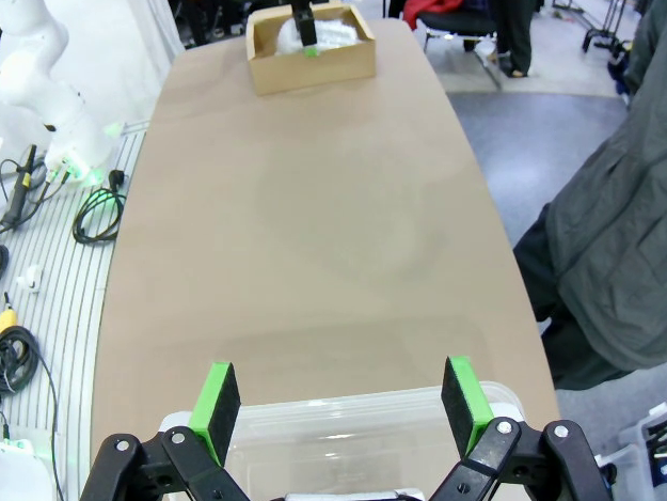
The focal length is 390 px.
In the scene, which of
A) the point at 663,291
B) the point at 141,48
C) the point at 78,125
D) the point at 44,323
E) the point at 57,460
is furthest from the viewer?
the point at 141,48

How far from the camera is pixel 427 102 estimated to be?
67.8cm

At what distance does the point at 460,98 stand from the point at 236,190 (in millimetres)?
1897

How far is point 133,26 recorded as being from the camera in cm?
147.6

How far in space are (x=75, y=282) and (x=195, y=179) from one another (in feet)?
1.222

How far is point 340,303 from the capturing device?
1.592 feet

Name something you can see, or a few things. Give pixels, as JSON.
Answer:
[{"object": "clear tub", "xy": [366, 433]}]

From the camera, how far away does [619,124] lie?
1970 mm

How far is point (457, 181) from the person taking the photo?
57.3cm

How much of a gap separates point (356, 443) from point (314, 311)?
0.560 ft

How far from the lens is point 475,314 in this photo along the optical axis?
18.14 inches

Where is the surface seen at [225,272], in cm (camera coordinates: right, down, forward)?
(-14.9, 3.1, 52.3)

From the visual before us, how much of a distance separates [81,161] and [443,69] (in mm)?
2164

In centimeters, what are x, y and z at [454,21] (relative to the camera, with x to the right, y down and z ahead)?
(67.2, -128.3, 185.1)

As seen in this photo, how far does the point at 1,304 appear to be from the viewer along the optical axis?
677 mm

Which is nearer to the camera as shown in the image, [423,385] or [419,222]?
[423,385]

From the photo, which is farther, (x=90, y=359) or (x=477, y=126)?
(x=477, y=126)

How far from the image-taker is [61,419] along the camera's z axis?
544 millimetres
